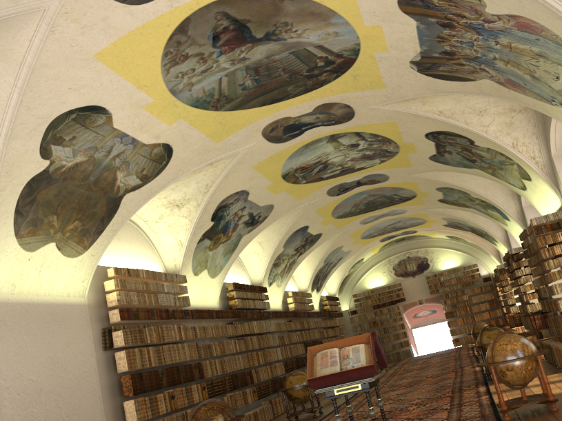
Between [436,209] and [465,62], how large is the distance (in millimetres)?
19116

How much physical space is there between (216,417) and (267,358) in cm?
1135

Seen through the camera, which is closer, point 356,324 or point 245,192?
point 245,192

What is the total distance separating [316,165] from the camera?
64.0 feet

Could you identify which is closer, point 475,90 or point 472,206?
point 475,90

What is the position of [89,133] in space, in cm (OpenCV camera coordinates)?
(-359, -145, 1155)

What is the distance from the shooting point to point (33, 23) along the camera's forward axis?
8713 millimetres

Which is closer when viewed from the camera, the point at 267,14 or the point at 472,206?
the point at 267,14

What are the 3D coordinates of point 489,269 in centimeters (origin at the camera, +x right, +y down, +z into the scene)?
(1365, 389, 3986)

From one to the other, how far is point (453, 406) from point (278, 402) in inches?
368

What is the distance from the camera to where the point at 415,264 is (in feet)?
135

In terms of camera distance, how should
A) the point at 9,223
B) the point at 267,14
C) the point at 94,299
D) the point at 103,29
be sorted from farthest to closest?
1. the point at 94,299
2. the point at 9,223
3. the point at 267,14
4. the point at 103,29

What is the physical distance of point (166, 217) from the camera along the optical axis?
57.3ft

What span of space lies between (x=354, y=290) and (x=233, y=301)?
21671 mm

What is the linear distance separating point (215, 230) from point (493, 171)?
28.9 ft

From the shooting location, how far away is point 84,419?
41.4 feet

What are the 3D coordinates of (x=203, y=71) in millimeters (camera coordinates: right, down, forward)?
(-1475, -2663, 11705)

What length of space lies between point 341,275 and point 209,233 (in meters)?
22.3

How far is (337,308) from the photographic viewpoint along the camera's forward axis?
3887cm

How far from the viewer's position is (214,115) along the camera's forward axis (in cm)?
1355

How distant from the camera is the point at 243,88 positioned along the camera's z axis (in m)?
12.9

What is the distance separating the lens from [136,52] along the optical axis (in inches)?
407

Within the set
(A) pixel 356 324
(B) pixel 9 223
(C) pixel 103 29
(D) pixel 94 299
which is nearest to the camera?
(C) pixel 103 29
